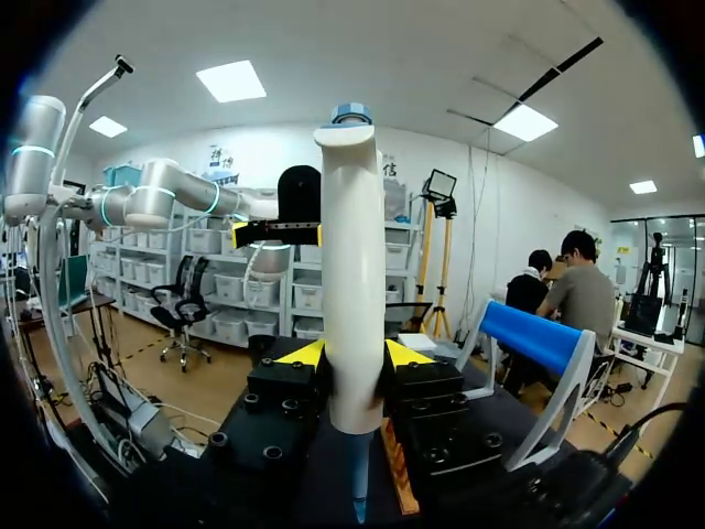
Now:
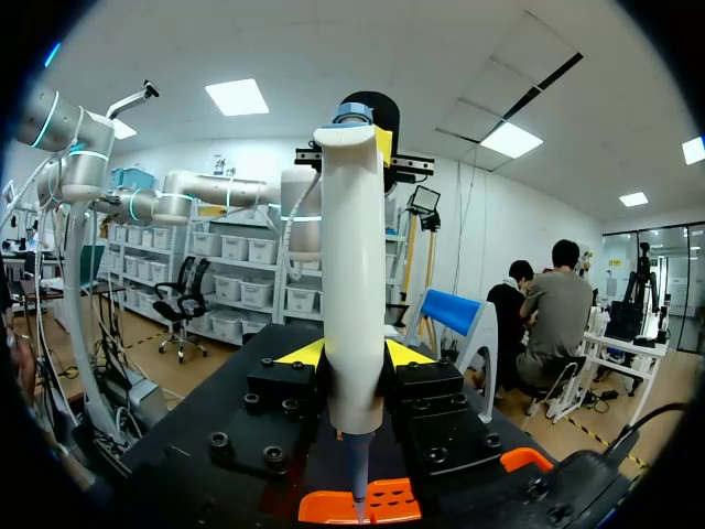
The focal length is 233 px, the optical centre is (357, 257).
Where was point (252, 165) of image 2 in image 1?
[251, 154]
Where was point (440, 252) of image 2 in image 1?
[455, 241]
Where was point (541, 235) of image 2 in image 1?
[553, 222]
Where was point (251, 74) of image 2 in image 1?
[246, 56]
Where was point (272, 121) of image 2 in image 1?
[272, 106]
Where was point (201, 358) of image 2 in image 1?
[205, 365]
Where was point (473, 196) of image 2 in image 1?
[486, 181]
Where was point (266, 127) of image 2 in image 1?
[264, 112]
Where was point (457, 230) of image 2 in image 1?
[471, 218]
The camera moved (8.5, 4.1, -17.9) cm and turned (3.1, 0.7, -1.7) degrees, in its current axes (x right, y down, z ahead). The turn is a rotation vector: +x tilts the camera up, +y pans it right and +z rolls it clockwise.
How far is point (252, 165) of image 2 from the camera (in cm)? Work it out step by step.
Same point in image 1: (251, 154)
Lens distortion: too large to triangulate
Depth ≈ 266.5 cm
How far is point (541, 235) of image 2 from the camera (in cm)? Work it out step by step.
Same point in image 1: (553, 222)
Lens distortion: too large to triangulate
Depth ≈ 295.8 cm
